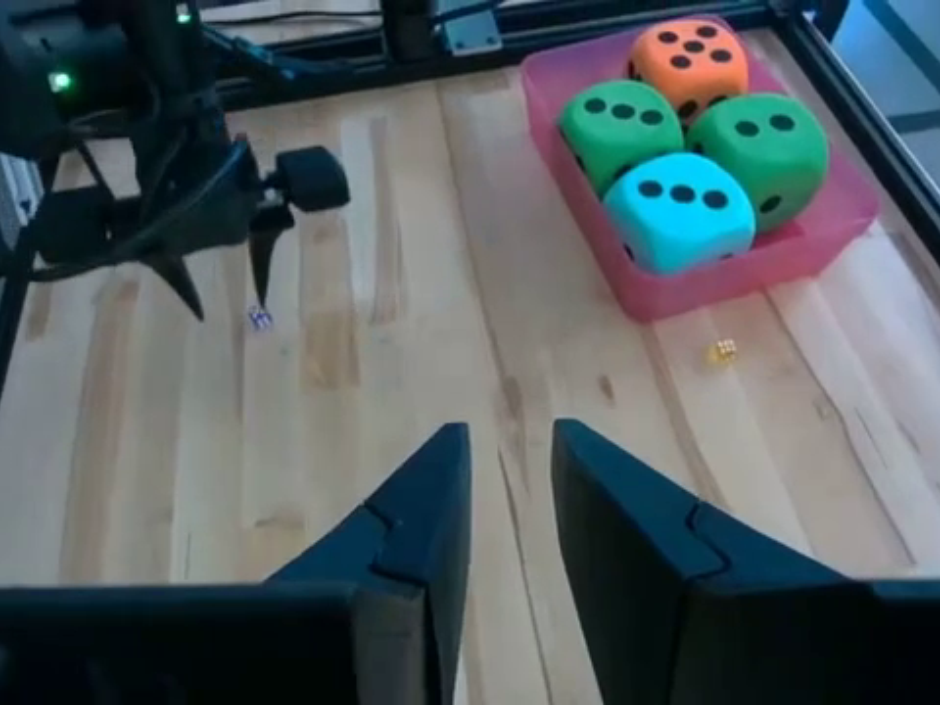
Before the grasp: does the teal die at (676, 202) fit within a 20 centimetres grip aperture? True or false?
true

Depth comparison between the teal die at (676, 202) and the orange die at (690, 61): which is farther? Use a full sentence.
Of the two, the teal die at (676, 202) and the orange die at (690, 61), the farther is the orange die.

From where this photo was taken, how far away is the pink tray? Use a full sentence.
From the lens, the pink tray is about 43.8 centimetres away.

